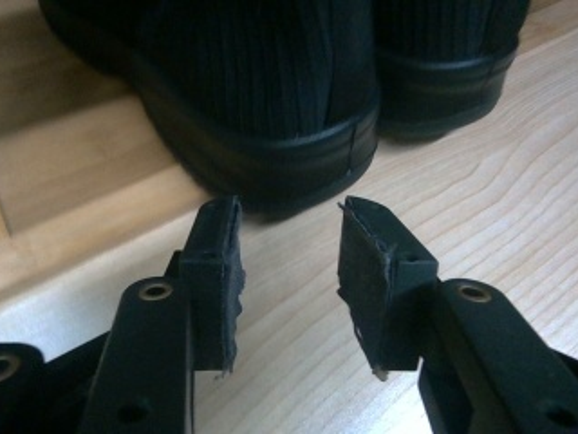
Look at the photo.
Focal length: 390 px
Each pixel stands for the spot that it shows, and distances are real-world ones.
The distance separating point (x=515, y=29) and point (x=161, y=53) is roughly 15.0 cm.
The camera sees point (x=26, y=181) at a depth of 16.6 cm.
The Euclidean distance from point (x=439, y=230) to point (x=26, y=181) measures 19.3 cm.
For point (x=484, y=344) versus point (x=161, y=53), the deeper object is point (x=161, y=53).
